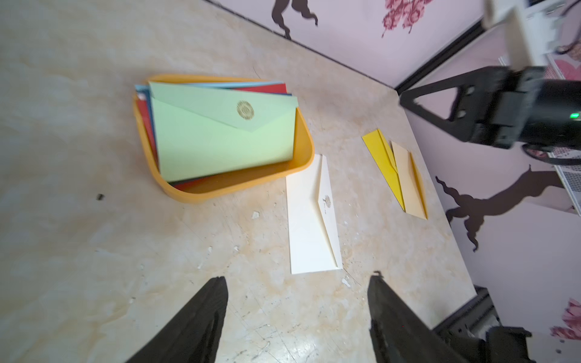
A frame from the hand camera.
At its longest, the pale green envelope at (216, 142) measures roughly 21.1 cm.
